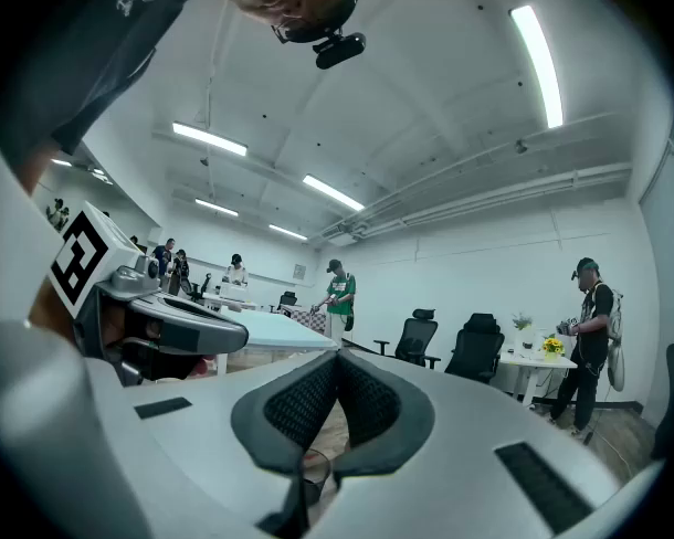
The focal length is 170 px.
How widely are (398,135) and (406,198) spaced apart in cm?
115.8

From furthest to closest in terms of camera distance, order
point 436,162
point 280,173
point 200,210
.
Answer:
point 200,210 > point 280,173 > point 436,162

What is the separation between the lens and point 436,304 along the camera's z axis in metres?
2.507

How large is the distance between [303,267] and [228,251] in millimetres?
2647

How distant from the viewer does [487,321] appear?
132.4 cm

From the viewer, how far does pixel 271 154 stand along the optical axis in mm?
2585

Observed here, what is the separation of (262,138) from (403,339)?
12.625 feet

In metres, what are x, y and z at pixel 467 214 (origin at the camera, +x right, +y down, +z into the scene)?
(2.240, -0.936, 2.345)

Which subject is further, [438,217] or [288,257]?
[288,257]

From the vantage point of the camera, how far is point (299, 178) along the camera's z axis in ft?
10.323

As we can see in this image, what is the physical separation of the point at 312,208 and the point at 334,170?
1.246 metres

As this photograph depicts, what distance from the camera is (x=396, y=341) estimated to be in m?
2.950

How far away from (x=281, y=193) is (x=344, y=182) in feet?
4.823

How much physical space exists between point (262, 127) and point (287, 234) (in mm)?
3776

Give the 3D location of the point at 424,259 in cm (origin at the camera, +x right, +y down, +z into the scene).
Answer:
(164.7, -19.6, 291.0)

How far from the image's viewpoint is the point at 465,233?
2336 millimetres

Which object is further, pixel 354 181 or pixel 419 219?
pixel 354 181

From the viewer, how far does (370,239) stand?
14.156ft

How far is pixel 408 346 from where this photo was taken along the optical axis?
193.7 cm

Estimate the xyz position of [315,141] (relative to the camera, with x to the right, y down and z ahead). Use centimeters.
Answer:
(-35.8, -209.4, 233.5)

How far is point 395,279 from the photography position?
3.372 metres

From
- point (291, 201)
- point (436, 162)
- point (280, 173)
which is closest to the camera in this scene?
point (436, 162)
